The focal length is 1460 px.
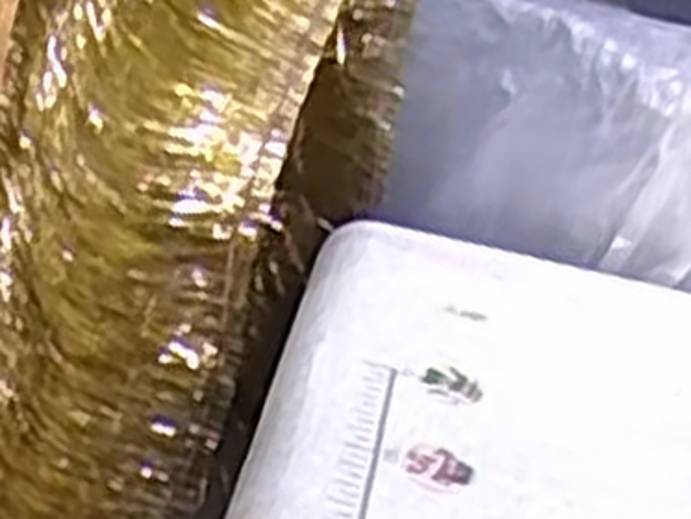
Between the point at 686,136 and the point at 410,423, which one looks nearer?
the point at 410,423

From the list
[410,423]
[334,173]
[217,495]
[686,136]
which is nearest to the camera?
[410,423]

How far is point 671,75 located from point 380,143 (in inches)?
4.99

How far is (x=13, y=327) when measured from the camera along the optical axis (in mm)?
664

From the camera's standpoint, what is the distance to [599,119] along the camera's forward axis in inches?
23.34

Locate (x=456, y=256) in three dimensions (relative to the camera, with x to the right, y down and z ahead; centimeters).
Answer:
(4.6, -0.1, 62.6)

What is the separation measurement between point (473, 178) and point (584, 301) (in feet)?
0.231

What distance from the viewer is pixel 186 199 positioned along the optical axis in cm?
61.7

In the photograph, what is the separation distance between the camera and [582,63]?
1.929 feet

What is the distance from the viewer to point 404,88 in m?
0.628

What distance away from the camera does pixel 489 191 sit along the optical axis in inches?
24.90

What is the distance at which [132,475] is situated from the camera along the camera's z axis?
0.680 m

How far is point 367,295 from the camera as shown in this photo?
0.586 m

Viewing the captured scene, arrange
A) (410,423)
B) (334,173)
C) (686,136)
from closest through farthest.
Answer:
(410,423)
(686,136)
(334,173)

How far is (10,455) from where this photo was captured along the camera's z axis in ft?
2.251

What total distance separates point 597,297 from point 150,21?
0.700 feet

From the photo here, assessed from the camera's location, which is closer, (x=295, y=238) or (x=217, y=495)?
(x=295, y=238)

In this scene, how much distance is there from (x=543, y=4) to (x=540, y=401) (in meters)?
0.161

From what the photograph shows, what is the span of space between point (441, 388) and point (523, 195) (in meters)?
0.118

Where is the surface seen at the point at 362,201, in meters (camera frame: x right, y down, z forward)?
(0.007, -0.026, 0.663)

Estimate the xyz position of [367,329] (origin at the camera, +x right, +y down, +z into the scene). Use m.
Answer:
(0.008, 0.027, 0.564)

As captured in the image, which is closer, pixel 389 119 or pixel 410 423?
pixel 410 423
